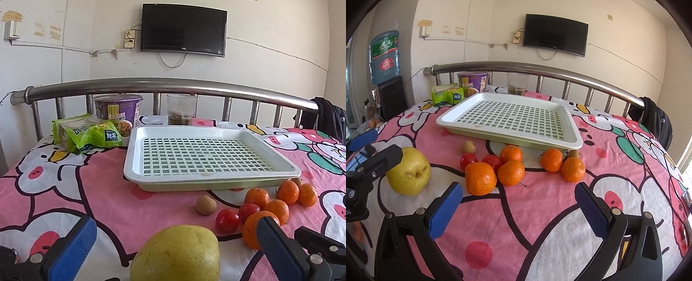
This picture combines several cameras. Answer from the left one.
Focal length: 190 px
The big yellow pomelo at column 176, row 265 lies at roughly 4.1 inches from the camera.
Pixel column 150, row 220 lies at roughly 8.7 inches from the camera.
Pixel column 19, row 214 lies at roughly 7.4 inches from the camera.
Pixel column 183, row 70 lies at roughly 66.1 inches from the camera.
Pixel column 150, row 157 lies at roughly 14.5 inches from the camera.
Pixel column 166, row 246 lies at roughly 4.6 inches from the camera.
